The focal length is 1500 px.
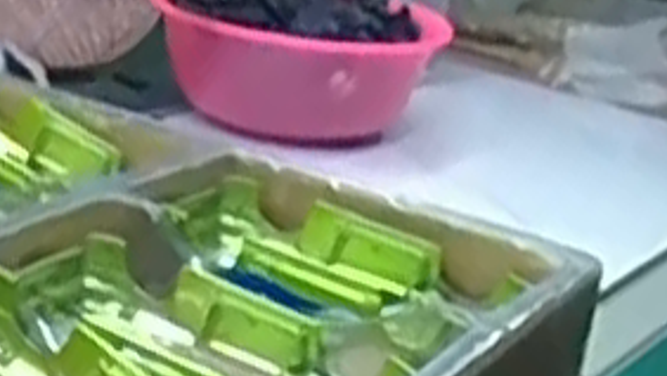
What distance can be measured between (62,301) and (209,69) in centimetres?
45.7

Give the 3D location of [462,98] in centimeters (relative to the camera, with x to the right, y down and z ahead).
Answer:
(11.1, -7.8, 132.5)

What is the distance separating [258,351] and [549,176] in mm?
923

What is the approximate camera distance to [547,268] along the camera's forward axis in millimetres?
522

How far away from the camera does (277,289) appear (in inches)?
19.82

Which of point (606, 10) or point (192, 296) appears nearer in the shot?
point (192, 296)

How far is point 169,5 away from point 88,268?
0.457m

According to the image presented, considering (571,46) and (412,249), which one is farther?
(571,46)

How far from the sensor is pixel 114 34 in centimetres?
102.5

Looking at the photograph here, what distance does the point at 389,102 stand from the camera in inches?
37.80

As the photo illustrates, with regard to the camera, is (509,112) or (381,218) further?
(509,112)

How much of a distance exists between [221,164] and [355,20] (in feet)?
1.475

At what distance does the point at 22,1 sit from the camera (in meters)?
1.028

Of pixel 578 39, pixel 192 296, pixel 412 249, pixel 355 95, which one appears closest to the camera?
pixel 192 296

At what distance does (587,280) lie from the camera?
493 mm

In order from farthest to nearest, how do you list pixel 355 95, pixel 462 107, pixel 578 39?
pixel 462 107
pixel 578 39
pixel 355 95

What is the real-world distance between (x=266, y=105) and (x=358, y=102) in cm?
5.7

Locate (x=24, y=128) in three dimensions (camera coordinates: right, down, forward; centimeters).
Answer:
(-12.7, -2.5, 61.5)

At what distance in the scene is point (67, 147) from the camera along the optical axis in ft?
1.985

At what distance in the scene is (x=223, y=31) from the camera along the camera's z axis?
88.8 centimetres

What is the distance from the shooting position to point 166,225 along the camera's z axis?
49.9cm

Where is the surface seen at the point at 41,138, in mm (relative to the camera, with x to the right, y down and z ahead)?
(-119, -20, 610)

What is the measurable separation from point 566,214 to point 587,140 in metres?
0.142
